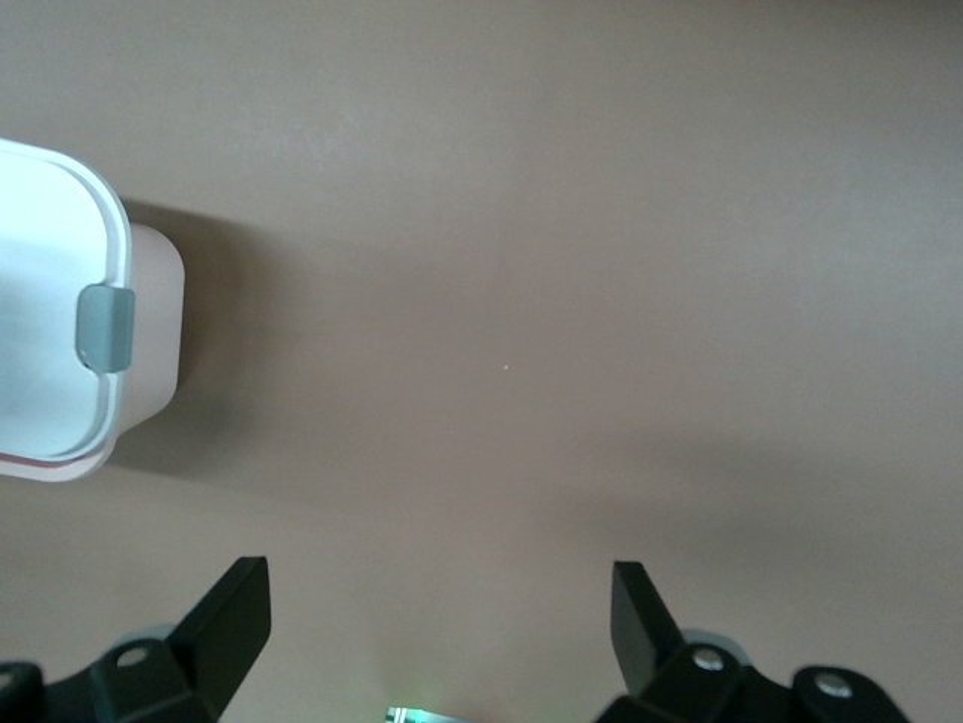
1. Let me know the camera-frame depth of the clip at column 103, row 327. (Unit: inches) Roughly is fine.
It's roughly 17 in from the lens.
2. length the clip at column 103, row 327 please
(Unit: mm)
It comes to about 67 mm.
